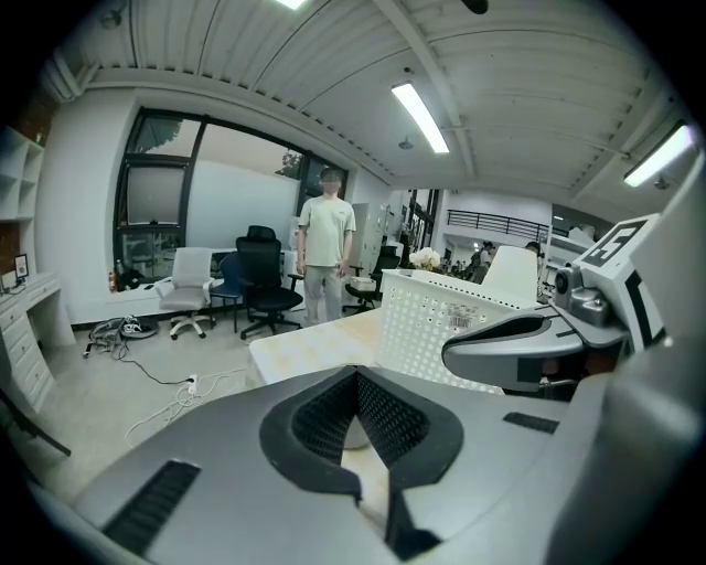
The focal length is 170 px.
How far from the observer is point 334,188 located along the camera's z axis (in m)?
1.366

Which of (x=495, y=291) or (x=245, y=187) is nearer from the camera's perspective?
(x=495, y=291)

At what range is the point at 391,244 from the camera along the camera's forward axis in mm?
3346

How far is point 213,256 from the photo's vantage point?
189.7 centimetres

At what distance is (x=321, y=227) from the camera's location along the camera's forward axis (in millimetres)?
1424

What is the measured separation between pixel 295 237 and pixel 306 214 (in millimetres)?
809

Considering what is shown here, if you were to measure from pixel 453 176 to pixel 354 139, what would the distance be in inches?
79.71

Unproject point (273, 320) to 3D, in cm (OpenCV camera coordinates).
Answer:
(-85.3, 37.4, 166.6)

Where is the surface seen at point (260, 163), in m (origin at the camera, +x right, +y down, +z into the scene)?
(-1.371, -1.819, 1.980)

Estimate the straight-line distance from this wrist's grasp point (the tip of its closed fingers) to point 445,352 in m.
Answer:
0.072

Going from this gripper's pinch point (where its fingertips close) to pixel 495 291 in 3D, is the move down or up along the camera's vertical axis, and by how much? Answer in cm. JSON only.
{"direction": "up", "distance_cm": 3.7}

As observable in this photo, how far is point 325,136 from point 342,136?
0.324 m

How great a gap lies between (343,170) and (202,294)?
323.0 centimetres

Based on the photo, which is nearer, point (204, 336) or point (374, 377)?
point (374, 377)

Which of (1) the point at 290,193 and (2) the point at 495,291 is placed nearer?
(2) the point at 495,291

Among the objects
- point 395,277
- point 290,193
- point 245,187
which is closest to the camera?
point 395,277

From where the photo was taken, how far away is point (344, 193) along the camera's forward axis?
312.1cm

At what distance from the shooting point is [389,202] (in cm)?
379.9

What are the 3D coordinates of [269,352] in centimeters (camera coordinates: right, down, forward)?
(-18.9, 15.2, 34.2)

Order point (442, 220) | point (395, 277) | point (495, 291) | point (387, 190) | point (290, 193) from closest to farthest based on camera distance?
point (395, 277), point (495, 291), point (290, 193), point (387, 190), point (442, 220)

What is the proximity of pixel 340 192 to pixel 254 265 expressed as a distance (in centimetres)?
238.1

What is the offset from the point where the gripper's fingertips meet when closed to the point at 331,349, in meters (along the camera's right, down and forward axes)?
(-0.062, 0.106, 0.291)

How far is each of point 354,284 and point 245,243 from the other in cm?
146.5

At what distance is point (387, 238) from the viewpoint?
3.382 metres

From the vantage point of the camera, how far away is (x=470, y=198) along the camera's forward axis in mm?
4542

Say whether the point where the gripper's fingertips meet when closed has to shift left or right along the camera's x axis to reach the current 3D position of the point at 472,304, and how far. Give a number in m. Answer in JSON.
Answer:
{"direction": "right", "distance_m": 0.171}

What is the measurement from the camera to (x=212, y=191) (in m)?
1.645
